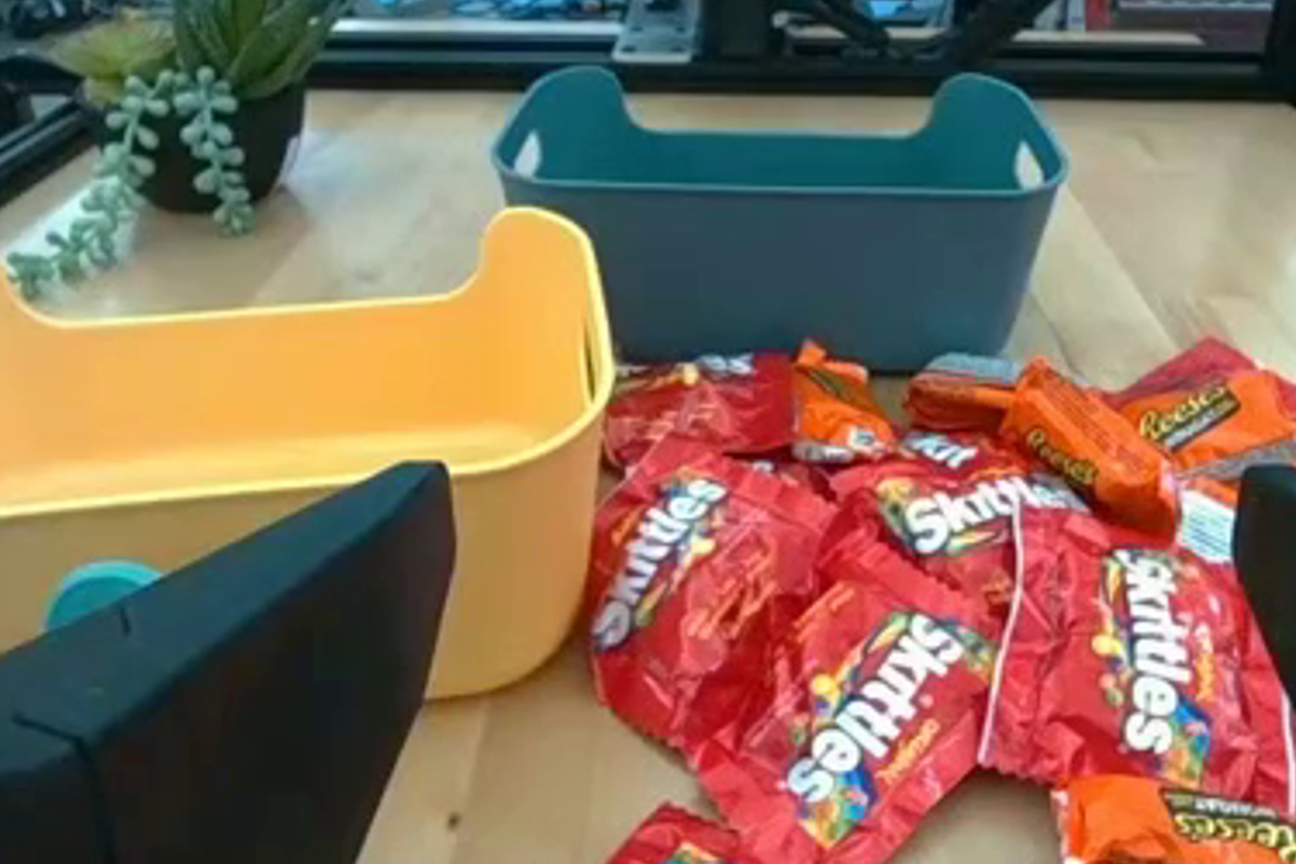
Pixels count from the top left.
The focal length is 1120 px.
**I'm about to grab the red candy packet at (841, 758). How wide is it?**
approximately 5.2 centimetres

